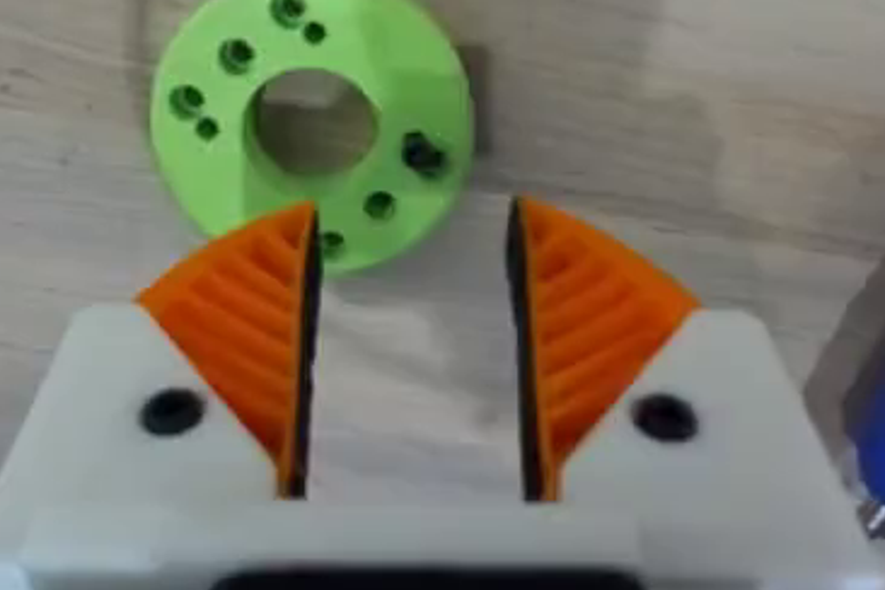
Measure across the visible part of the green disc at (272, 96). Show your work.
Real span ≈ 8.7 cm
Edges: (162, 63), (470, 156)
Apparent span = √((470 − 162)² + (156 − 63)²) = 322 px
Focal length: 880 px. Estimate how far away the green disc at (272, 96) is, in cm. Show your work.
Depth = focal length × real span / apparent span = 880 × 8.7 / 322 = 23.8 cm
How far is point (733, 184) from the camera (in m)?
0.264
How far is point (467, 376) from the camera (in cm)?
29.2
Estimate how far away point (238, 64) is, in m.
0.240
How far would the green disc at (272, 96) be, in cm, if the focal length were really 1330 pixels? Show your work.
Depth = focal length × real span / apparent span = 1330 × 8.7 / 322 = 35.9 cm
